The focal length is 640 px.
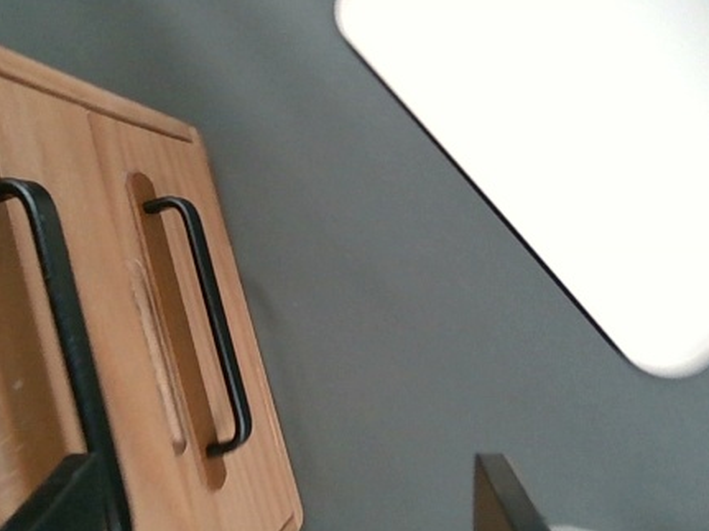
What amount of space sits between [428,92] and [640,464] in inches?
12.47

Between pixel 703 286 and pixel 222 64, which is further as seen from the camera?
pixel 222 64

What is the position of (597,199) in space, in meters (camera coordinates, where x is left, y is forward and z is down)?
(-0.177, 0.471, -0.048)

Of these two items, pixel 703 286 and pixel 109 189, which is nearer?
pixel 109 189

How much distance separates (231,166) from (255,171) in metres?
0.023

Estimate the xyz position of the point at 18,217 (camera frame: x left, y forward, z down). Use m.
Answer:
(0.155, 0.283, -0.022)

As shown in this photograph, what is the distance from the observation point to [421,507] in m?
0.508

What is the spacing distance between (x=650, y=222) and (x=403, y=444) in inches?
9.83

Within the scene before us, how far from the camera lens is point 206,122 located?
535 mm

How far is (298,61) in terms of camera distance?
0.515m

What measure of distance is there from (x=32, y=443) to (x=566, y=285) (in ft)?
1.211

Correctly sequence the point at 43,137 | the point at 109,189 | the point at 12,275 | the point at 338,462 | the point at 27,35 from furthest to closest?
the point at 27,35 > the point at 338,462 > the point at 109,189 > the point at 43,137 > the point at 12,275

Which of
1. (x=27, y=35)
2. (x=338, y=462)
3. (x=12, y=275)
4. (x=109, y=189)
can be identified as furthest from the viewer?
(x=27, y=35)

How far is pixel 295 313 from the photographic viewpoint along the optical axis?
526mm

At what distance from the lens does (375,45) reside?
49.9 cm

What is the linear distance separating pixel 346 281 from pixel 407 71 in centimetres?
17.3

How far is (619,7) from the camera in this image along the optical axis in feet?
1.514

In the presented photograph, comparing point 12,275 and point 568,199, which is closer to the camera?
point 12,275

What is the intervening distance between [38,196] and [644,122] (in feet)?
1.323

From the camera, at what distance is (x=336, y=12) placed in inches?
19.89

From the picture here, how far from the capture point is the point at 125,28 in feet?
1.792

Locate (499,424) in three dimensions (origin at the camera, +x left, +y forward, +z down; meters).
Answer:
(-0.110, 0.493, 0.122)

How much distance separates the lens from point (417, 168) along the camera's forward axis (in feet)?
1.638
